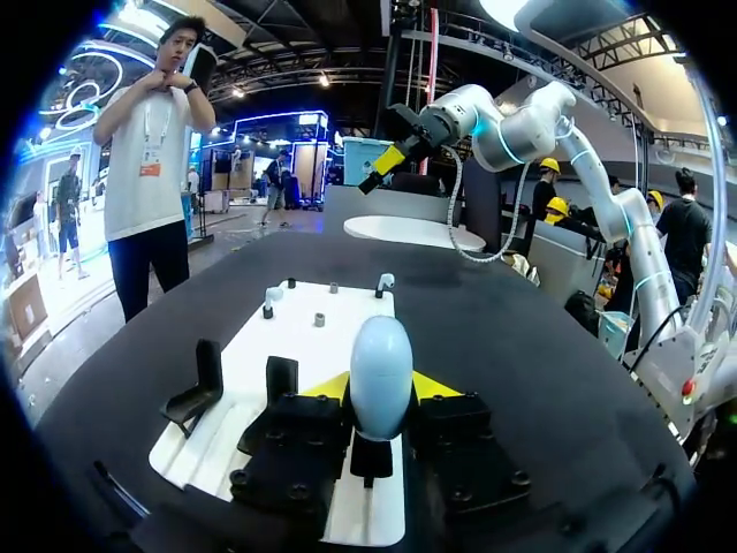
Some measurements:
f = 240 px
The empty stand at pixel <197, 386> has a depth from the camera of 11.9 centimetres.
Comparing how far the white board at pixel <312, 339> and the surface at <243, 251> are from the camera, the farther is the surface at <243, 251>.
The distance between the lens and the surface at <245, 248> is 49.4 centimetres.
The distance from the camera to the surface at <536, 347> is 24.3 centimetres.
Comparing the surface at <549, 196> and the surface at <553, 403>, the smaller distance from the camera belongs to the surface at <553, 403>.
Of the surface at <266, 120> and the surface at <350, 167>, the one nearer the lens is the surface at <350, 167>.
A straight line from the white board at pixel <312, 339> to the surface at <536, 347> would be 25.5 centimetres long.
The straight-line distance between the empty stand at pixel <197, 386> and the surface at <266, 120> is 723.2 centimetres.
